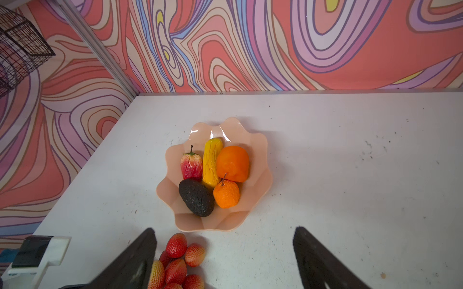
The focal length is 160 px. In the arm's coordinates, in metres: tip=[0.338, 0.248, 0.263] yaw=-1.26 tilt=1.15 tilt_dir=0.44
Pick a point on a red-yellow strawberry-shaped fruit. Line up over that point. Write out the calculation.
Red-yellow strawberry-shaped fruit: pixel (195, 254)
Going straight down, the gripper lands at: (259, 264)
Error right in the picture ≈ -0.108 m
Error up in the picture ≈ 0.015 m
Picture right, in the arm's axes = (cos(yaw), sin(yaw)) = (cos(-1.26), sin(-1.26)) = (0.306, -0.952)
Picture up, in the arm's axes = (-sin(yaw), cos(yaw)) = (0.952, 0.306)
Move = error right × picture right + error up × picture up = -0.108 × (0.306, -0.952) + 0.015 × (0.952, 0.306) = (-0.019, 0.107) m
Goal = tip + move = (0.338, 0.248) + (-0.019, 0.107) = (0.319, 0.355) m
Distance to move = √((-0.019)² + 0.107²) = 0.109 m
Lined up already (within 0.02 m)? 0.109 ≥ 0.02, so no
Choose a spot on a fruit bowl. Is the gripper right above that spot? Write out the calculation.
Fruit bowl: pixel (225, 219)
Going straight down, the gripper lands at: (259, 264)
Error right in the picture ≈ -0.049 m
Error up in the picture ≈ 0.064 m
Picture right, in the arm's axes = (cos(yaw), sin(yaw)) = (cos(-1.26), sin(-1.26)) = (0.306, -0.952)
Picture up, in the arm's axes = (-sin(yaw), cos(yaw)) = (0.952, 0.306)
Move = error right × picture right + error up × picture up = -0.049 × (0.306, -0.952) + 0.064 × (0.952, 0.306) = (0.046, 0.066) m
Goal = tip + move = (0.338, 0.248) + (0.046, 0.066) = (0.384, 0.314) m
Distance to move = √(0.046² + 0.066²) = 0.080 m
Lined up (within 0.02 m)? 0.080 ≥ 0.02, so no
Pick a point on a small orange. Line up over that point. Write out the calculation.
Small orange: pixel (234, 157)
Going straight down, the gripper lands at: (259, 264)
Error right in the picture ≈ -0.020 m
Error up in the picture ≈ 0.165 m
Picture right, in the arm's axes = (cos(yaw), sin(yaw)) = (cos(-1.26), sin(-1.26)) = (0.306, -0.952)
Picture up, in the arm's axes = (-sin(yaw), cos(yaw)) = (0.952, 0.306)
Move = error right × picture right + error up × picture up = -0.020 × (0.306, -0.952) + 0.165 × (0.952, 0.306) = (0.151, 0.070) m
Goal = tip + move = (0.338, 0.248) + (0.151, 0.070) = (0.489, 0.318) m
Distance to move = √(0.151² + 0.070²) = 0.166 m
Lined up already (within 0.02 m)? 0.166 ≥ 0.02, so no
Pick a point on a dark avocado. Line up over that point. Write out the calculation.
Dark avocado: pixel (196, 196)
Going straight down, the gripper lands at: (259, 264)
Error right in the picture ≈ -0.098 m
Error up in the picture ≈ 0.100 m
Picture right, in the arm's axes = (cos(yaw), sin(yaw)) = (cos(-1.26), sin(-1.26)) = (0.306, -0.952)
Picture up, in the arm's axes = (-sin(yaw), cos(yaw)) = (0.952, 0.306)
Move = error right × picture right + error up × picture up = -0.098 × (0.306, -0.952) + 0.100 × (0.952, 0.306) = (0.065, 0.124) m
Goal = tip + move = (0.338, 0.248) + (0.065, 0.124) = (0.403, 0.372) m
Distance to move = √(0.065² + 0.124²) = 0.140 m
Lined up already (within 0.02 m)? 0.140 ≥ 0.02, so no
